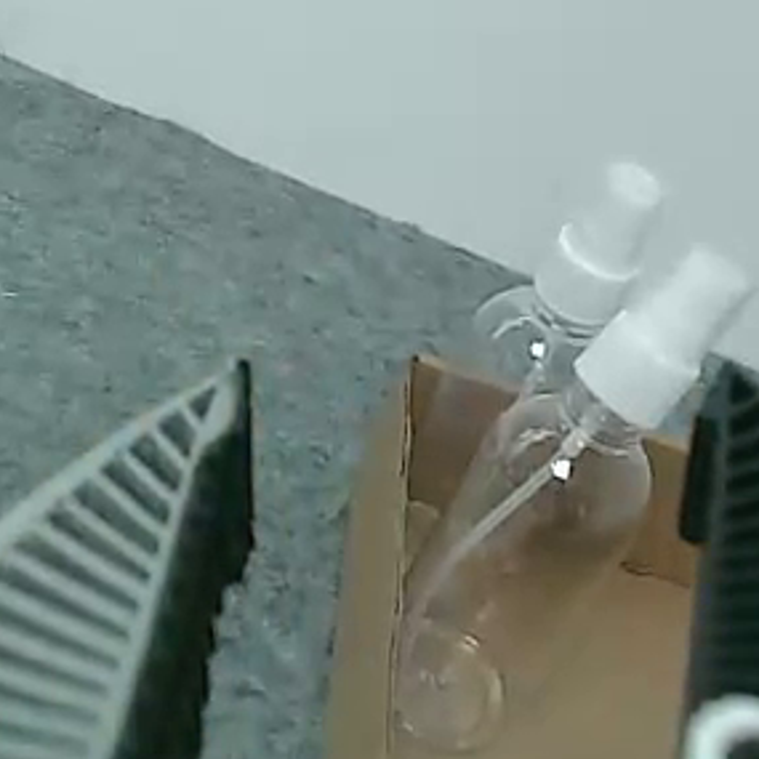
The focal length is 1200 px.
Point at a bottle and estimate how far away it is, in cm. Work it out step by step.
Position in the image: (541, 517)
Opposite edges: (420, 739), (684, 259)
Span in the image = √((684 - 420)² + (739 - 259)²) = 548 px
True span ≈ 14.8 cm
Depth = focal length × true span / span in the image = 1200 × 14.8 / 548 = 32.4 cm
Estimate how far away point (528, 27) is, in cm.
57.7
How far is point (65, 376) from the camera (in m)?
0.41
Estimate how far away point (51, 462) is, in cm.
37.5
